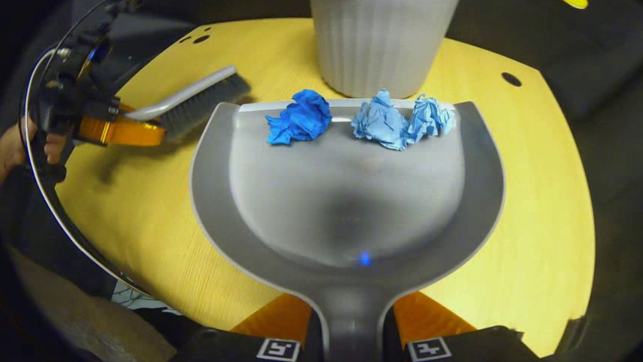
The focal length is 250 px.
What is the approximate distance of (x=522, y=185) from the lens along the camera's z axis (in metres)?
0.196

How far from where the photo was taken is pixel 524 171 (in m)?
0.203

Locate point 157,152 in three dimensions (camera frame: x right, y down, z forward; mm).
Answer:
(-222, -40, 267)

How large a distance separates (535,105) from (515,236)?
0.260 m

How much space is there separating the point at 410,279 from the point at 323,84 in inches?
10.70

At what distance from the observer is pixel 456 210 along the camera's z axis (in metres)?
0.141

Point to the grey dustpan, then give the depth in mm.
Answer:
(347, 200), 160 mm

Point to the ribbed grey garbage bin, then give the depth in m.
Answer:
(381, 23), 0.160 m

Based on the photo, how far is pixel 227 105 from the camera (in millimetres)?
172

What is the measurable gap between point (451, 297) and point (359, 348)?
0.130 meters

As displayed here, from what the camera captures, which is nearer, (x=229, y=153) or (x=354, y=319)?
(x=354, y=319)

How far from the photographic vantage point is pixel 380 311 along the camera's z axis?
96 mm

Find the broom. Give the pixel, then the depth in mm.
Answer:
[189, 102], 227 mm

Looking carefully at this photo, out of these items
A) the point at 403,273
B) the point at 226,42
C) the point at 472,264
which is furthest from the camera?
the point at 226,42

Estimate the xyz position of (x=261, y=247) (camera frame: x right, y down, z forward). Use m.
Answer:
(-0.038, 0.047, 0.142)

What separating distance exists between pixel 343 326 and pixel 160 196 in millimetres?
250

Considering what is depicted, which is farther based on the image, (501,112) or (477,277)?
(501,112)

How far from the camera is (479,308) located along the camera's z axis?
15.0cm

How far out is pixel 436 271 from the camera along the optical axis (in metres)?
0.111

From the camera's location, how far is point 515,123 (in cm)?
23.5
